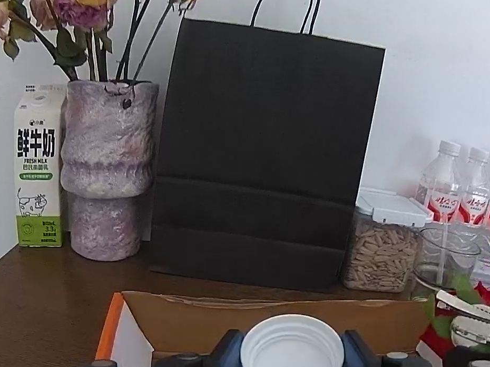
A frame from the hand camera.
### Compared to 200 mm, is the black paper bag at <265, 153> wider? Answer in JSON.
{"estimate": true}

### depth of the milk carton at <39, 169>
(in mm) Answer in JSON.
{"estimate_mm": 454}

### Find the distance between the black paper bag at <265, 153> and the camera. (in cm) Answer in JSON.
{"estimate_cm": 47}

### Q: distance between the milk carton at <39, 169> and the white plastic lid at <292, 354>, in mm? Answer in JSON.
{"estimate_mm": 492}

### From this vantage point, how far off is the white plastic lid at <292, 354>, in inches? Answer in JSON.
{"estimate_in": 5}

